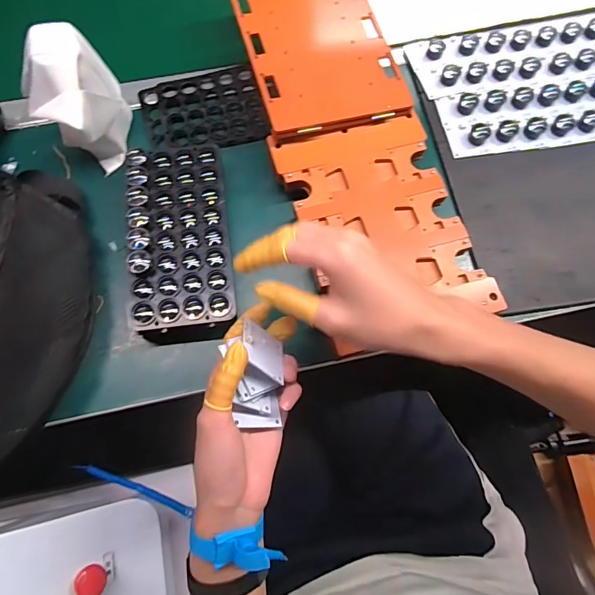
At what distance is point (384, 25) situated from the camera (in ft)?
1.877

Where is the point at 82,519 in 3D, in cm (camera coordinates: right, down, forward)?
(-22.1, 22.6, 42.8)

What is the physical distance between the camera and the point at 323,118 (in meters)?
0.447

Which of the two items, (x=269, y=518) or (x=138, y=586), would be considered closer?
(x=138, y=586)

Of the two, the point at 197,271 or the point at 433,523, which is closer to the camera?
the point at 197,271

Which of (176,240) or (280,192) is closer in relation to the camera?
(176,240)

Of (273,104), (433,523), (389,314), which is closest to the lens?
(389,314)

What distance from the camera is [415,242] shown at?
43.0cm

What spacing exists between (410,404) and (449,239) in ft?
0.718

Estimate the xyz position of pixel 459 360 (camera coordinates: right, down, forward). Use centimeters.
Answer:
(11.0, 4.3, 29.8)

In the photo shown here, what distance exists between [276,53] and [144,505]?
1.733ft

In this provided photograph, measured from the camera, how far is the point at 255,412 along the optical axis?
1.092 ft

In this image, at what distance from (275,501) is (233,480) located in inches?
9.93

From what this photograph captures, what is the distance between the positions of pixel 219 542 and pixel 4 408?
0.754 ft

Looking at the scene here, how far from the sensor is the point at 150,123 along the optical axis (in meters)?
0.483

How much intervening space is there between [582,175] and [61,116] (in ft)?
1.830

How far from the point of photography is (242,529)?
31.2 centimetres

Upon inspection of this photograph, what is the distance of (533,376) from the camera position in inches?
12.12

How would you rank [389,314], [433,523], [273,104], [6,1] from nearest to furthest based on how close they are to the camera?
[389,314] < [273,104] < [433,523] < [6,1]

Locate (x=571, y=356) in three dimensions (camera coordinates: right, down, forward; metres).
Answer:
(0.200, 0.042, 0.323)

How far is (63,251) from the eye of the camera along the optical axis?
41.9 cm

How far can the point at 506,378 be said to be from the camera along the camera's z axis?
1.022ft

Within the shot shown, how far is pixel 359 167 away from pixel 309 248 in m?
0.203
